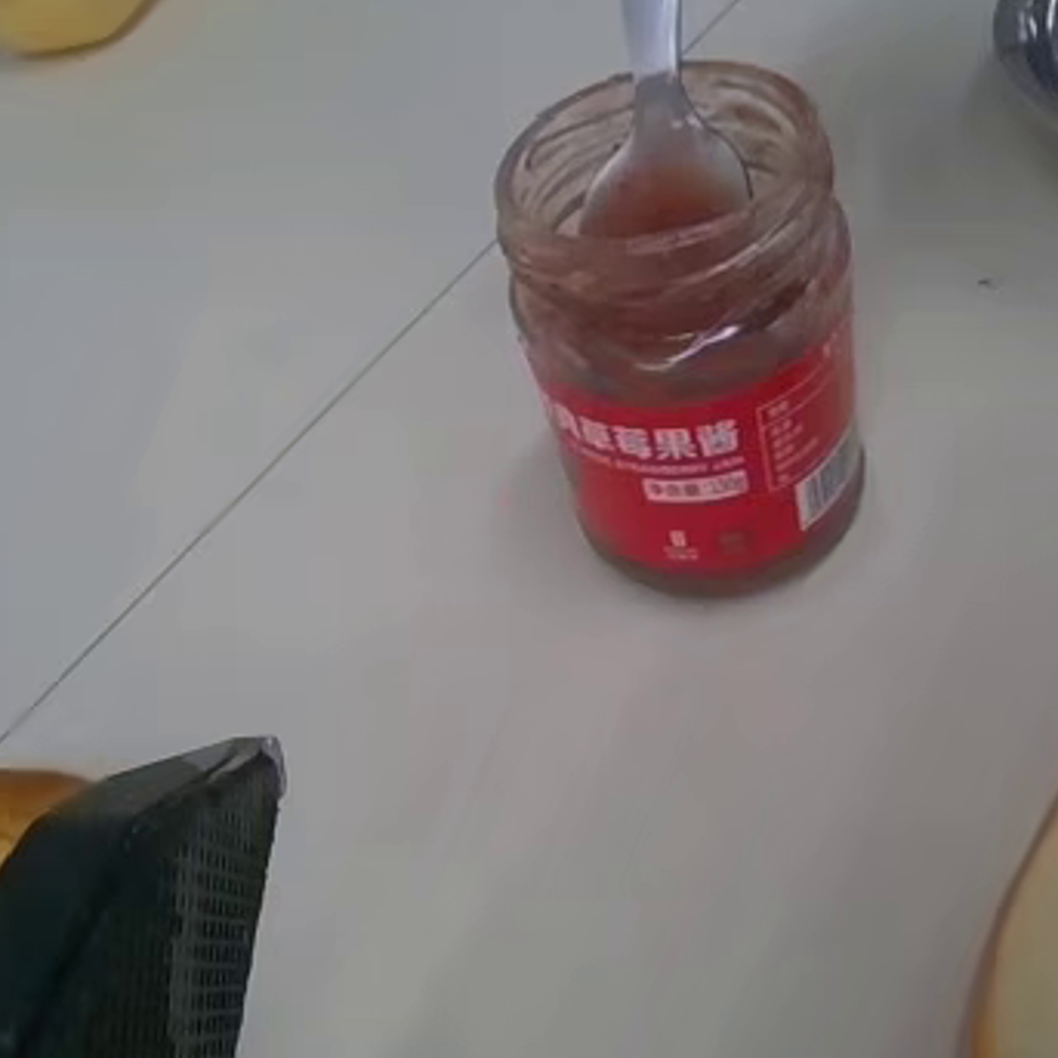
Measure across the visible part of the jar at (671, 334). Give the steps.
Actual size ≈ 5.2 cm
Endpoints: (531, 360), (849, 302)
Apparent size = √((849 - 531)² + (360 - 302)²) = 323 px
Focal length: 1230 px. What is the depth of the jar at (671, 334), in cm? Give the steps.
Distance = focal length × actual size / apparent size = 1230 × 5.2 / 323 = 19.8 cm
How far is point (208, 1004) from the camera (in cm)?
8.2
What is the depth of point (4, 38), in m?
0.447
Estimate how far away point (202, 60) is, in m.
0.416
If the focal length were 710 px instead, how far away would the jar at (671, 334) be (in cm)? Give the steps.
Distance = focal length × actual size / apparent size = 710 × 5.2 / 323 = 11.4 cm
